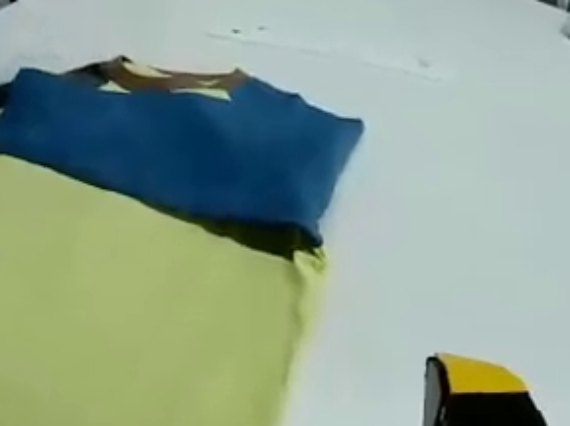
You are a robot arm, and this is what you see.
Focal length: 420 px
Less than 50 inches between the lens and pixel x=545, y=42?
Yes.

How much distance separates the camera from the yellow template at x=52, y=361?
7.1 inches.

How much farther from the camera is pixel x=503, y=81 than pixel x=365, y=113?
3.1 inches behind.

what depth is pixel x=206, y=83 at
14.4 inches, roughly.

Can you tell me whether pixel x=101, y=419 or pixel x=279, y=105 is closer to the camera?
Pixel x=101, y=419 is closer to the camera.

